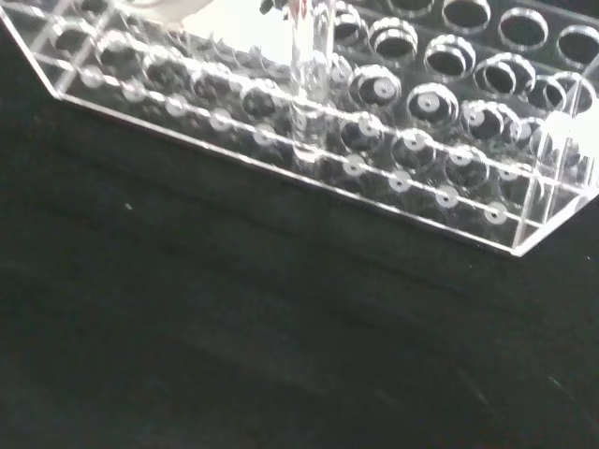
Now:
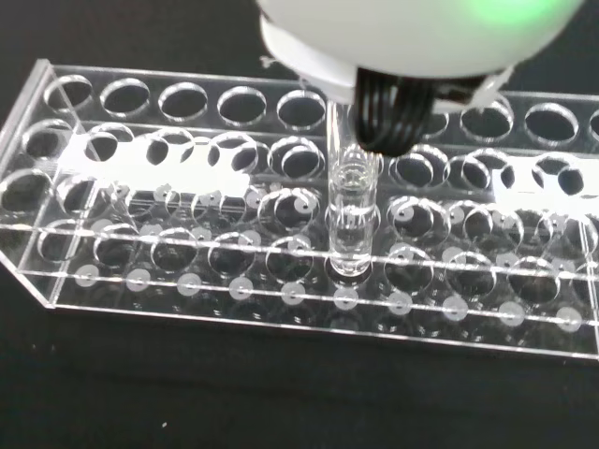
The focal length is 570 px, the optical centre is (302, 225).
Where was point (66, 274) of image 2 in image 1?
[73, 69]
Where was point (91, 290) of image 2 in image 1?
[94, 91]
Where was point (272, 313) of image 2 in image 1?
[245, 149]
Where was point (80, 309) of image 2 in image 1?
[83, 105]
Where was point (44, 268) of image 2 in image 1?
[54, 58]
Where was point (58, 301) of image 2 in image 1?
[64, 92]
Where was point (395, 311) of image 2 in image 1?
[349, 172]
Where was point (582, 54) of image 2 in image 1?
out of view
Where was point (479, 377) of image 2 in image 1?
[402, 240]
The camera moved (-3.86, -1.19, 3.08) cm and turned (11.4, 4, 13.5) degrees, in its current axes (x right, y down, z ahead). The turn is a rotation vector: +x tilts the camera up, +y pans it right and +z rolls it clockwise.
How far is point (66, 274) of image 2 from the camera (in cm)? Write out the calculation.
Match in image 1: (73, 69)
Lens distortion: small
Corrected for the turn = (73, 69) rotated by (-11.4, -4, -13.5) degrees = (15, 244)
Disparity in x = 15 - 66 = -51 px
Pixels from centre = 15 - 302 = -287 px
Depth = (focal length × move right - pixels from centre × move ahead) / disparity = (570 × (-3.86) - (-287) × 3.08) / (-51) = (-2200.2 - (-883.96)) / (-51) = -1316.24 / (-51) = 25.8 cm
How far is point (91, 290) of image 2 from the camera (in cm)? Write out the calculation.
Match in image 1: (94, 91)
Lens distortion: small
Corrected for the turn = (94, 91) rotated by (-11.4, -4, -13.5) degrees = (39, 261)
Disparity in x = 39 - 91 = -52 px
Pixels from centre = 39 - 302 = -263 px
Depth = (focal length × move right - pixels from centre × move ahead) / disparity = (570 × (-3.86) - (-263) × 3.08) / (-52) = (-2200.2 - (-810.04)) / (-52) = -1390.16 / (-52) = 26.7 cm
